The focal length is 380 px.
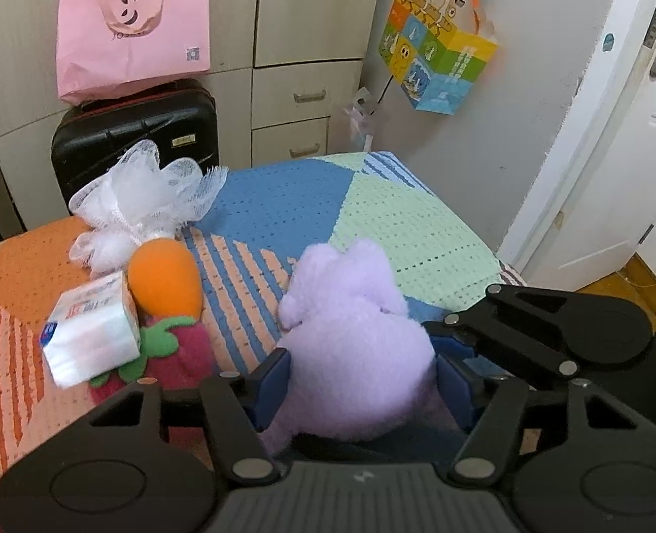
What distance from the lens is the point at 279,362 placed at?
14.0 centimetres

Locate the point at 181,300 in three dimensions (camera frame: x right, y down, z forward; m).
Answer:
(-0.073, 0.016, 0.178)

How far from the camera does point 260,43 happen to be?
32.88 inches

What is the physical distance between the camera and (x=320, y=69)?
0.982m

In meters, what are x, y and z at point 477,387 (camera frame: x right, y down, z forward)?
(0.045, 0.037, 0.106)

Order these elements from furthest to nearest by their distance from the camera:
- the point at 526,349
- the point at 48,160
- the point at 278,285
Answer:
the point at 48,160 → the point at 278,285 → the point at 526,349

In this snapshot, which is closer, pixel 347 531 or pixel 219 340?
pixel 347 531

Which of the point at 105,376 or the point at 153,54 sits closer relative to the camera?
the point at 105,376

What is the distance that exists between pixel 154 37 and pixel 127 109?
0.502ft

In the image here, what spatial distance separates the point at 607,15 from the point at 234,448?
0.708 meters

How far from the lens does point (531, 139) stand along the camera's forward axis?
61.1 centimetres

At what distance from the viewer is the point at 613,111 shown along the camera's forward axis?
537 mm

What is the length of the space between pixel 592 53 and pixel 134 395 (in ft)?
2.316

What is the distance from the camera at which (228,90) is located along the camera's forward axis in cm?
88.9

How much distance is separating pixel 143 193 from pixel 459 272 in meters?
0.209

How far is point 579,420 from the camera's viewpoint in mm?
67

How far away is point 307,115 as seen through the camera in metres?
1.084

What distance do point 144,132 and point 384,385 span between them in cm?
69.0

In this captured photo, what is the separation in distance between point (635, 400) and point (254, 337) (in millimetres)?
183

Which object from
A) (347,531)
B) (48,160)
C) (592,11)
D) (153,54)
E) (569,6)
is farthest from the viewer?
(48,160)

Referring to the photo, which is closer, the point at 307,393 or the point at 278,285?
the point at 307,393

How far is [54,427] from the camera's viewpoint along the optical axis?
14.5 cm

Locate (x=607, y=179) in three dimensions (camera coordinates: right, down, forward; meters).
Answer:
(0.635, -0.205, 0.681)
